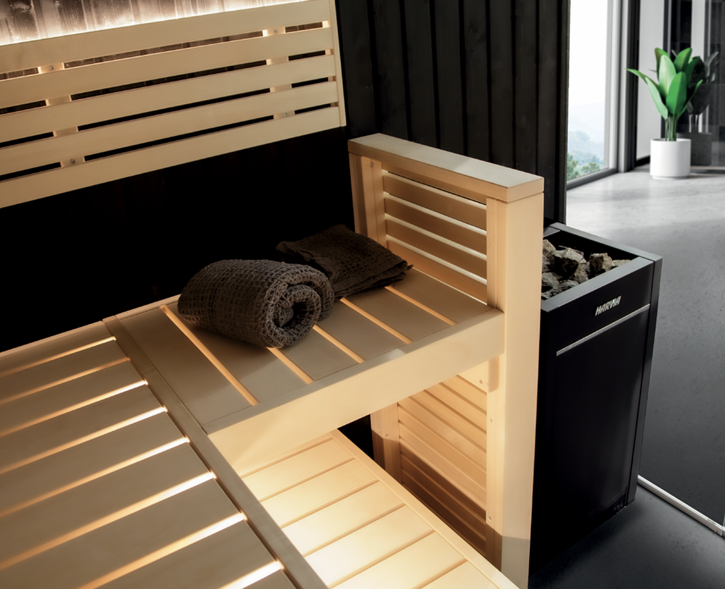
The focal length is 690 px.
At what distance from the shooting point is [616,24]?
3.96 metres

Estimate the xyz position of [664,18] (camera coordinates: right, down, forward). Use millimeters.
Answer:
(1635, -1493, 3762)

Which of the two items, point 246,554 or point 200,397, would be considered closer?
point 246,554

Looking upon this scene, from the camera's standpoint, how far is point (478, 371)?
1501 millimetres

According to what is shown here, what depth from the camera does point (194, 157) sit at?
1.48 m

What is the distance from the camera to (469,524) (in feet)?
5.92

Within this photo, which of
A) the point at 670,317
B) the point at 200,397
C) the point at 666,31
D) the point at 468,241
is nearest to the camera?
the point at 200,397

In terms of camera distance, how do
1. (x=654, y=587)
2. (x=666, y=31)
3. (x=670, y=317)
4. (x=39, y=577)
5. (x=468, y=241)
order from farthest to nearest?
(x=666, y=31), (x=670, y=317), (x=654, y=587), (x=468, y=241), (x=39, y=577)

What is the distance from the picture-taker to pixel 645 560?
1.82m

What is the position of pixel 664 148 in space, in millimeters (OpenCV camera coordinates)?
(1714, -827, 3941)

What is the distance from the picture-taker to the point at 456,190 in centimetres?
145

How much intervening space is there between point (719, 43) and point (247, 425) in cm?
314

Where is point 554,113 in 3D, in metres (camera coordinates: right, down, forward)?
(0.57, -0.54, 2.07)

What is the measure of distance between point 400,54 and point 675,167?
111 inches

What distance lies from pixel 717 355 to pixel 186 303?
1883 millimetres

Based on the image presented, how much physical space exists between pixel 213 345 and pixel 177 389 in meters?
0.15

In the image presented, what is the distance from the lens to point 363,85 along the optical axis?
65.9 inches

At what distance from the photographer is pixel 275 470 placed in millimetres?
1782

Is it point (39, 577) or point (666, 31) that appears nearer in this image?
point (39, 577)

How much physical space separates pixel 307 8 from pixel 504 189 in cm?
62

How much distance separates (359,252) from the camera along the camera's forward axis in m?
1.52

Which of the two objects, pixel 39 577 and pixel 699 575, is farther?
pixel 699 575

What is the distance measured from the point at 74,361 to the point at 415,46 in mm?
1075
